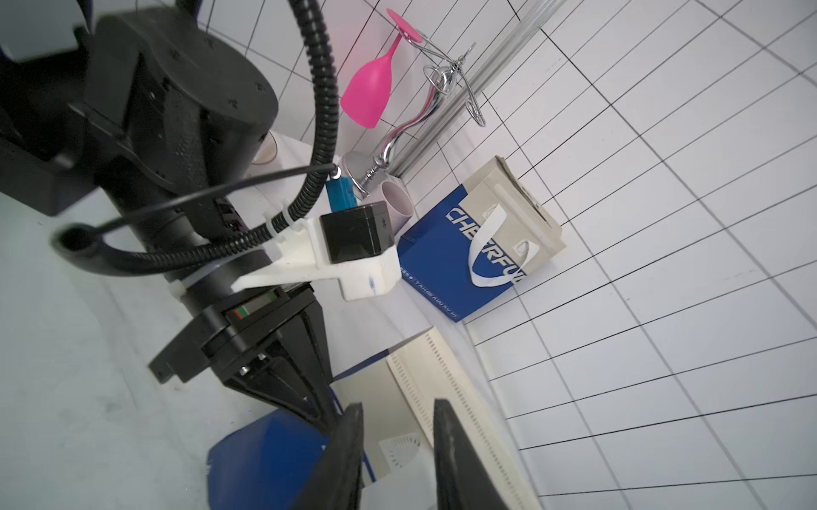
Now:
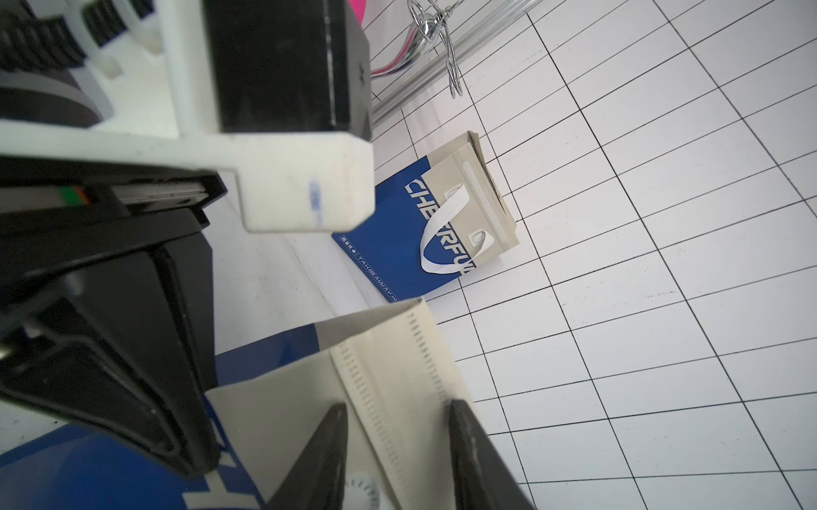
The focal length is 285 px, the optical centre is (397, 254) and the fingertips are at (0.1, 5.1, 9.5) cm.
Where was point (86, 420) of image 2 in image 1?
[277, 403]
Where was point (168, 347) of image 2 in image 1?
[312, 360]
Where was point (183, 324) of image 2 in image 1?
[316, 348]
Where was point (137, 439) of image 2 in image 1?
[299, 412]
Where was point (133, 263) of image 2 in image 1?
[295, 320]
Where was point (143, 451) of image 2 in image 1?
[302, 419]
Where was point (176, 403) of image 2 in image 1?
[319, 389]
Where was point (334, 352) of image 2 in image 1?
[388, 359]
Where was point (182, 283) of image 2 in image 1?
[313, 326]
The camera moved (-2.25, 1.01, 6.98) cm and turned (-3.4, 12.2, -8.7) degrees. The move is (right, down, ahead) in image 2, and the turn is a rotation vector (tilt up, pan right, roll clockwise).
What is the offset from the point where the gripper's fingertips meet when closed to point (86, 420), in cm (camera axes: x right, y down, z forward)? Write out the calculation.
In image 1: (277, 403)
Lens distortion: small
With the camera's turn undone = (277, 403) rotated by (3.4, -12.2, 8.7) degrees = (179, 374)
Parallax in x = 179 - 86 = 93 px
Pixels from centre = 179 - 397 = -218 px
Depth = (focal length * move right - pixels from centre * move ahead) / parallax = (285 * (-2.25) - (-218) * 6.98) / 93 = (-641.25 - (-1521.64)) / 93 = 880.39 / 93 = 9.5 cm
Right of the camera: about -10.4 cm
Down from the camera: about 5.2 cm
From the fingertips = (right, down, depth) - fingertips = (-10.4, 5.2, 9.5) - (0.1, 5.1, 9.5) = (-10.5, 0.1, 0.0) cm
Is that point where the fingertips would close? no
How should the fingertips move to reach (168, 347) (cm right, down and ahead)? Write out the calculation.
In image 1: (312, 360)
Lens distortion: small
With the camera's turn undone = (312, 360) rotated by (3.4, -12.2, 8.7) degrees = (227, 331)
Parallax in x = 227 - 168 = 59 px
Pixels from centre = 227 - 397 = -170 px
Depth = (focal length * move right - pixels from centre * move ahead) / parallax = (285 * (-2.25) - (-170) * 6.98) / 59 = (-641.25 - (-1186.6)) / 59 = 545.35 / 59 = 9.2 cm
Right of the camera: about -7.4 cm
Down from the camera: about 2.8 cm
From the fingertips = (right, down, depth) - fingertips = (-7.4, 2.8, 9.2) - (0.1, 5.1, 9.5) = (-7.5, -2.3, -0.3) cm
Is that point where the fingertips would close? no
